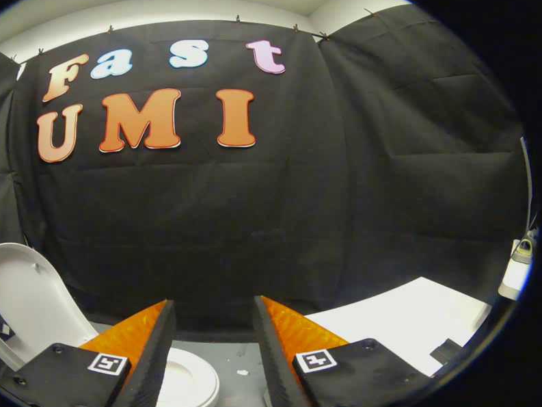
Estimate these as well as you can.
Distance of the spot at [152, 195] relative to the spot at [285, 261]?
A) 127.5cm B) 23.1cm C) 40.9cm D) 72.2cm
D)
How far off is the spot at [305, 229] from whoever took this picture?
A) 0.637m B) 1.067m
B)
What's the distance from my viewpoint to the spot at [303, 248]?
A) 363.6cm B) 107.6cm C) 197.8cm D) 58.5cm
B)
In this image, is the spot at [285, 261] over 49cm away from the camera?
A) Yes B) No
A)
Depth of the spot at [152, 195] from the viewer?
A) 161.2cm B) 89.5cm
B)
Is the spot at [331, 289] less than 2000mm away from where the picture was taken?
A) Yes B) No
A)
